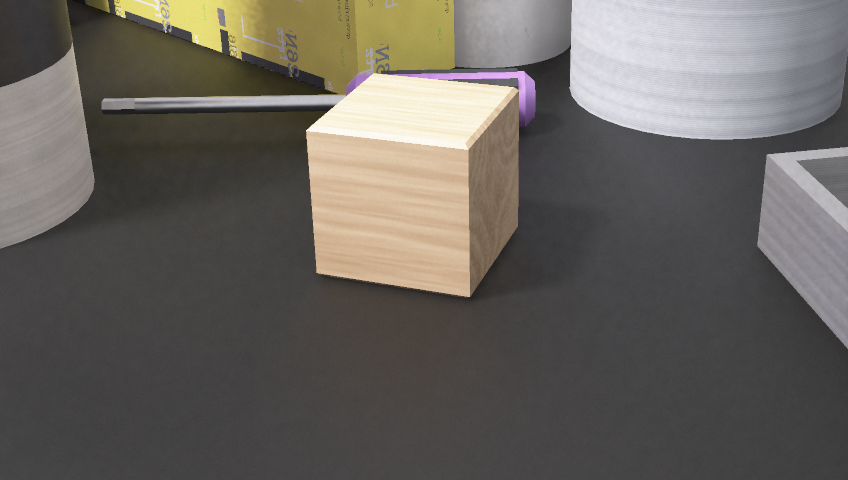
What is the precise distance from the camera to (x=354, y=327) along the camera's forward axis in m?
0.27

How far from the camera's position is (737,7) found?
0.34 metres

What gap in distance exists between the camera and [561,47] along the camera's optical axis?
43.1 cm

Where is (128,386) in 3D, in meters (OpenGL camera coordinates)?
(-0.060, -0.030, -0.253)

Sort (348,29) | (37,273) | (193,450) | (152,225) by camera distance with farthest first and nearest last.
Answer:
1. (348,29)
2. (152,225)
3. (37,273)
4. (193,450)

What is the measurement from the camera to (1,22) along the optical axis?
0.29 meters

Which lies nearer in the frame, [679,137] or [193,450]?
[193,450]

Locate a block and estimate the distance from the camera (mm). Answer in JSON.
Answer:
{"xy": [415, 183], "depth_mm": 272}

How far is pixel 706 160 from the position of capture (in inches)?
13.66

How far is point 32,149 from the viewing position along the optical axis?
1.013 feet

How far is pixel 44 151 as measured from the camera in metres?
0.31

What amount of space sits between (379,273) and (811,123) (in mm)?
153

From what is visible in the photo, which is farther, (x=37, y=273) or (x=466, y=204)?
(x=37, y=273)

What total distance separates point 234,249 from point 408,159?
0.06 m

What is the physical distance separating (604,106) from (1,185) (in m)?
0.17

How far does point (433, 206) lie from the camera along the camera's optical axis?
10.75 inches

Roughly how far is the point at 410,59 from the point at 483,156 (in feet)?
0.44

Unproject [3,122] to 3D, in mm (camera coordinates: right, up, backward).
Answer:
(-100, 28, -300)
